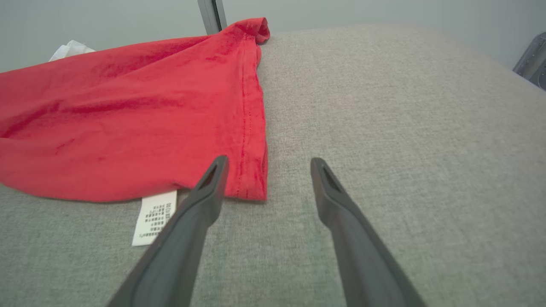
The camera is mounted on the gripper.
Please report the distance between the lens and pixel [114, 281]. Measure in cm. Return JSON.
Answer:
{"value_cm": 10.6}
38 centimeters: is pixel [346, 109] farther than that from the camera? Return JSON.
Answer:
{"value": false}
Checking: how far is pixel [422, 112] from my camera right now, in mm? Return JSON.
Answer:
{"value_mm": 172}
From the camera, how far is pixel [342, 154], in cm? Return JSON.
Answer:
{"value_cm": 14.8}
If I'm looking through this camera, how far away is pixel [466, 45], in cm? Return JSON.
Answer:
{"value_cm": 26.4}
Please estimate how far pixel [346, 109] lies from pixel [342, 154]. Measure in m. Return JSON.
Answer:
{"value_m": 0.051}
